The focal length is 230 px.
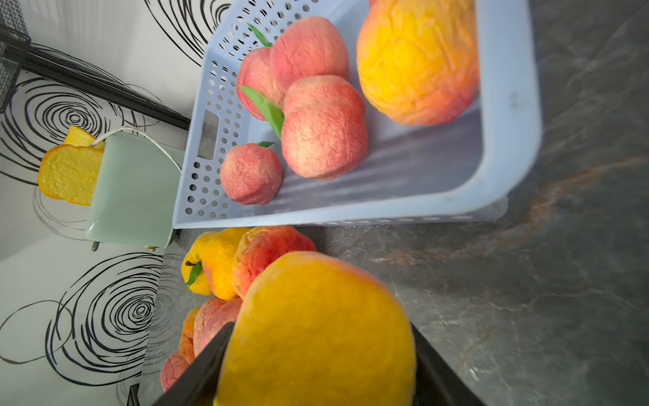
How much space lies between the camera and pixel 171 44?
490 mm

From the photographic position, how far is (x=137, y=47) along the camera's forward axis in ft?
1.67

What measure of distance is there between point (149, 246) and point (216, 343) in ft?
1.98

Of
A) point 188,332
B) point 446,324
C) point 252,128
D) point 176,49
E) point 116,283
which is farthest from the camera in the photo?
point 116,283

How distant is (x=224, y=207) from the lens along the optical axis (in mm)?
343

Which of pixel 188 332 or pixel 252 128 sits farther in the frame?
pixel 252 128

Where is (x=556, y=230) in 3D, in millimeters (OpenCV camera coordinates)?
(112, 13, 106)

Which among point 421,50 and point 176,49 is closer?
point 421,50

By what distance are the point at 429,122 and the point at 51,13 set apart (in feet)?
2.44

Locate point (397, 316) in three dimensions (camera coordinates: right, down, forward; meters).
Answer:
(0.025, 0.033, 0.070)

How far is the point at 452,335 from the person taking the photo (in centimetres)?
12.7

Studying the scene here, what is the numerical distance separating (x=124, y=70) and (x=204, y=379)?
0.79 meters

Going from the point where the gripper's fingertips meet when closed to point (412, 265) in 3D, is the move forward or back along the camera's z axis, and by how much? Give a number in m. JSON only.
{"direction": "forward", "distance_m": 0.054}

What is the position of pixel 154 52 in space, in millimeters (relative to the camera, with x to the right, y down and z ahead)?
(-369, -316, 515)

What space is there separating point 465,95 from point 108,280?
0.85 metres

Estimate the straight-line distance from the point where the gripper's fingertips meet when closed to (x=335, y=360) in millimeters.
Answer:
34

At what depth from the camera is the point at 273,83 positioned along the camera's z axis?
22.8cm

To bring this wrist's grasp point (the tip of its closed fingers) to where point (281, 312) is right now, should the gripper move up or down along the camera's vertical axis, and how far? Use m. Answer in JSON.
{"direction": "up", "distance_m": 0.020}

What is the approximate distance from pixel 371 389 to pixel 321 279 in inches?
1.18

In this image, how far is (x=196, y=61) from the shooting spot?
524 millimetres

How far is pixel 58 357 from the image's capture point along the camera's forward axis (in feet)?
1.78

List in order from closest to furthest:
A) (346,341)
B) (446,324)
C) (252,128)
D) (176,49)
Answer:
(346,341) < (446,324) < (252,128) < (176,49)

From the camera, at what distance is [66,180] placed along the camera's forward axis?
0.43 meters

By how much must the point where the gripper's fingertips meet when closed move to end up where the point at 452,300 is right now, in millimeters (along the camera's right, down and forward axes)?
(77, 2, 35)

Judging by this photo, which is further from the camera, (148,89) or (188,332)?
(148,89)

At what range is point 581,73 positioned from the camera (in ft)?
0.36

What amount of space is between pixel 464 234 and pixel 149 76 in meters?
0.77
